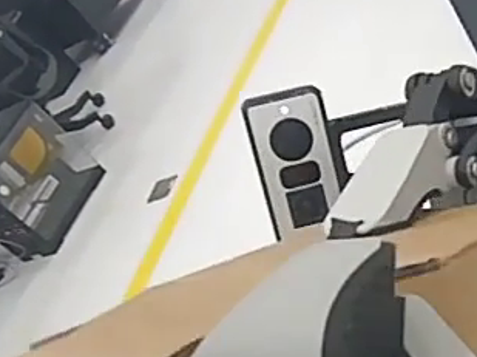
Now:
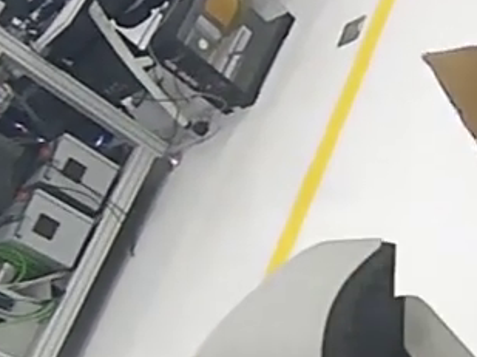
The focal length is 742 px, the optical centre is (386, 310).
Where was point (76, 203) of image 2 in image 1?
out of view
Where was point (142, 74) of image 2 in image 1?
out of view
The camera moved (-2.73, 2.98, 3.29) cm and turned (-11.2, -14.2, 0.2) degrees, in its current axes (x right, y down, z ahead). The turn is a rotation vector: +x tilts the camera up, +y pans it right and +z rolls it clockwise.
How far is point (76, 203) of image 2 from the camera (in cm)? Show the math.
Same point in image 1: out of view, so can't triangulate
Depth by eye ≈ 301.5 cm
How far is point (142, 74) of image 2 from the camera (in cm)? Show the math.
Same point in image 1: out of view, so can't triangulate
Depth by eye ≈ 299.8 cm
